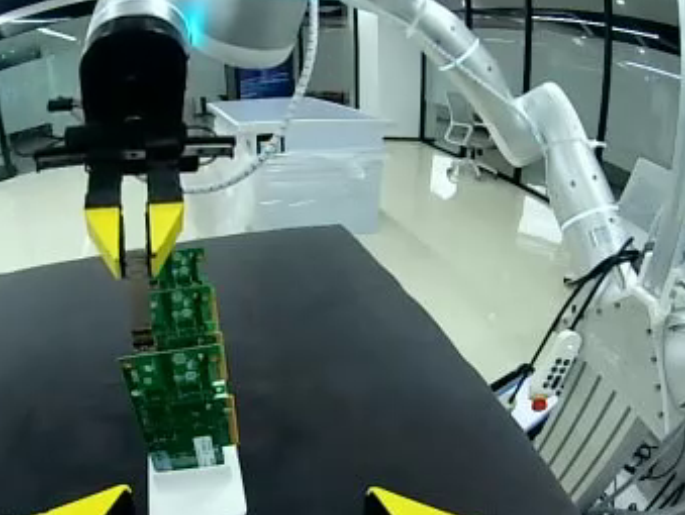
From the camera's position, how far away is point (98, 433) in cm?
33.8

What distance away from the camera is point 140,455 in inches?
12.73

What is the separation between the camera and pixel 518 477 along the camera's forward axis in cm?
33.8

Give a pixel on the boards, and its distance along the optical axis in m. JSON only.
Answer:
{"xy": [178, 392], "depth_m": 0.250}

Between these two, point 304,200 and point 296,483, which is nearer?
point 296,483

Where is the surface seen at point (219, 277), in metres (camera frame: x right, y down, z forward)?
(-0.190, 0.029, 0.640)

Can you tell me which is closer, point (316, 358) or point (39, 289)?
point (316, 358)

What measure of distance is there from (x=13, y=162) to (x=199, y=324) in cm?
584.2

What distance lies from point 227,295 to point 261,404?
22.9 centimetres

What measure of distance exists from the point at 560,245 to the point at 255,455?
3.537 m

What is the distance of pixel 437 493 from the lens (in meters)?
0.320

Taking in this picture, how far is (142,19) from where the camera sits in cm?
21.6

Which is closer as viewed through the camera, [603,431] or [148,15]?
[148,15]

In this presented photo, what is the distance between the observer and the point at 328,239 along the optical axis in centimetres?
79.9

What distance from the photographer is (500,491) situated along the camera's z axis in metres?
0.324

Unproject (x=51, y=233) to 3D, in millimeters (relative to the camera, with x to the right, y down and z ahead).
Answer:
(-2255, -286, 2798)

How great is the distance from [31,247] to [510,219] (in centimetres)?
398.6

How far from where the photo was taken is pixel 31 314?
20.21 inches
